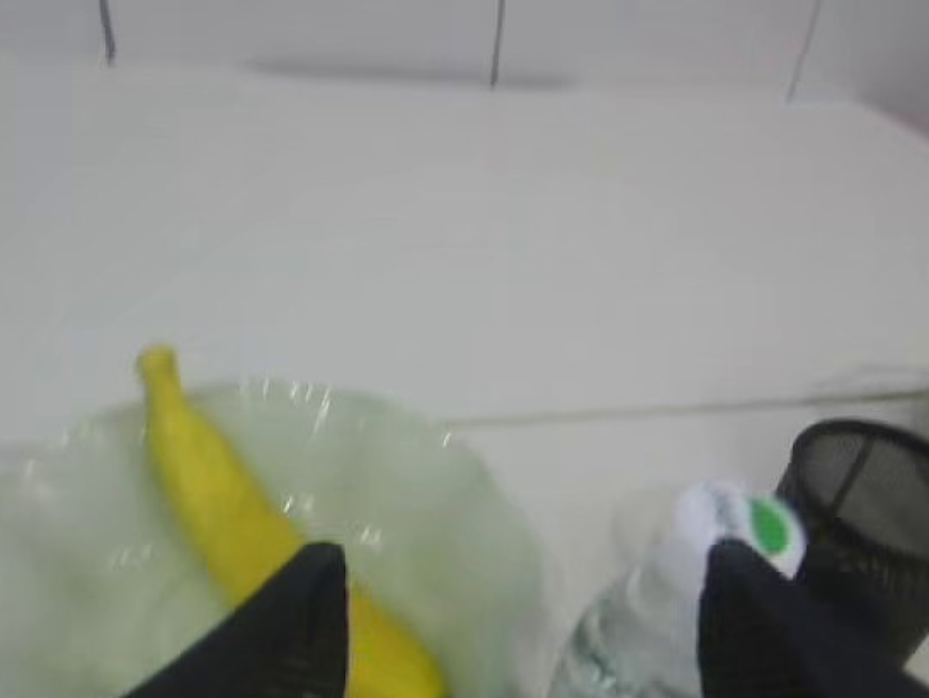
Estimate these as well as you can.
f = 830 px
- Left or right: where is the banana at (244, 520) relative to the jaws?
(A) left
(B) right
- (A)
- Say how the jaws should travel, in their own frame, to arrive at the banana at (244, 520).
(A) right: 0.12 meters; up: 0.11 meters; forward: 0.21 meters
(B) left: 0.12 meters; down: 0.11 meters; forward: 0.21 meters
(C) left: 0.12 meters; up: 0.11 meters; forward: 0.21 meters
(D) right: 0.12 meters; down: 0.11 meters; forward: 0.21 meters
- (B)
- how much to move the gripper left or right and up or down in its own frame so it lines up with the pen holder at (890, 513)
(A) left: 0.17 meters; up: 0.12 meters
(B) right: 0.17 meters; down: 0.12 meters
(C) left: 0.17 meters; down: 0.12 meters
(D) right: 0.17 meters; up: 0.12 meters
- (B)
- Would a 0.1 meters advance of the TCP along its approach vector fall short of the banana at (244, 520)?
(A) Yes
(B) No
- (A)
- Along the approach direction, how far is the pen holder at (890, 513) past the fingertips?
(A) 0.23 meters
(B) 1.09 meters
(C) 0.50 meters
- (A)
